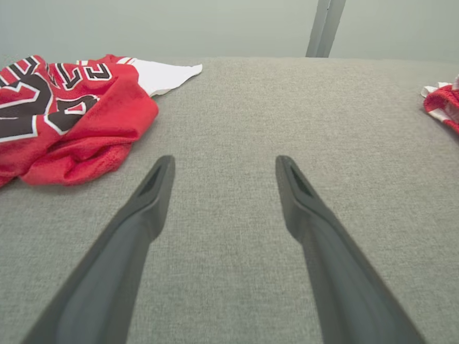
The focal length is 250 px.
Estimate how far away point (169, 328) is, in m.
0.146
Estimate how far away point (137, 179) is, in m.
0.216
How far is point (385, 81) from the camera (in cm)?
36.2
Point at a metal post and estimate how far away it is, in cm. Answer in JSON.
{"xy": [331, 13], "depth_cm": 67.5}
